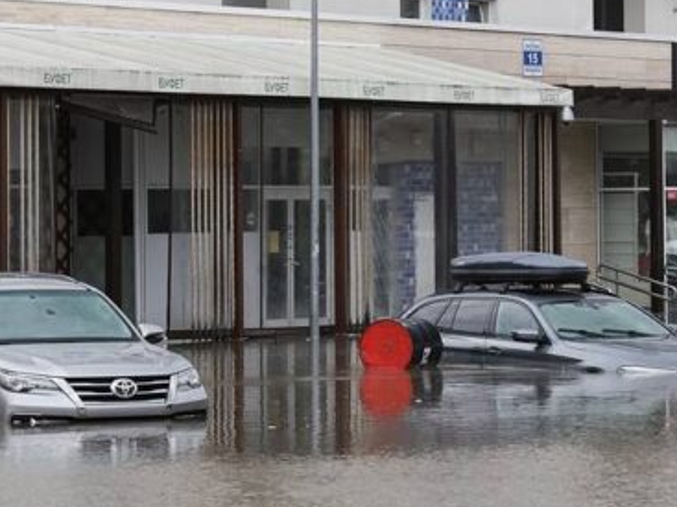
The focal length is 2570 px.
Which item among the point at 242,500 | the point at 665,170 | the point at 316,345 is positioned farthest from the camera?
the point at 665,170

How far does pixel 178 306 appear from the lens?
40.3 metres

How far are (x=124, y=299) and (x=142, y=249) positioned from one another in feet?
2.73

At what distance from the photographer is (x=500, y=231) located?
146 ft

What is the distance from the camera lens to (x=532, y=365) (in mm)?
28021

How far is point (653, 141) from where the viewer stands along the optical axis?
158 feet

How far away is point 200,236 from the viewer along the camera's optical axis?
39.4 metres

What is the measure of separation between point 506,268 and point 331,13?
1533 cm

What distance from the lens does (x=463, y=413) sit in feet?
75.8

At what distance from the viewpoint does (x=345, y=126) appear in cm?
4122

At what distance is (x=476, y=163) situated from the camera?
44.0 meters

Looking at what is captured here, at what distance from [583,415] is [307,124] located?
19780 mm

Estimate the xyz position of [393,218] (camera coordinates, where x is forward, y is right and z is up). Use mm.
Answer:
(42911, 923, 585)

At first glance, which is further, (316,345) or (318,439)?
(316,345)

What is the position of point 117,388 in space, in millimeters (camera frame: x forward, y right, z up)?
(21728, -1858, -1131)

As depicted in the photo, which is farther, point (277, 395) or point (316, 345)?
point (316, 345)

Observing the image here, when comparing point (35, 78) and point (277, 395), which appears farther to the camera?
point (35, 78)

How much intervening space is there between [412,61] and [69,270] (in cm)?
783

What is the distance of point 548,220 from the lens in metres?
44.2

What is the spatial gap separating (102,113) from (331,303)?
20.7 feet

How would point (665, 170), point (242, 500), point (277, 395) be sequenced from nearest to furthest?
1. point (242, 500)
2. point (277, 395)
3. point (665, 170)

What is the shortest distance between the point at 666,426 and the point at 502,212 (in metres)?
23.2

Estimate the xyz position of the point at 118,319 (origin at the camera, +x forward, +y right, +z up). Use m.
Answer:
(23.47, -1.99, -0.60)
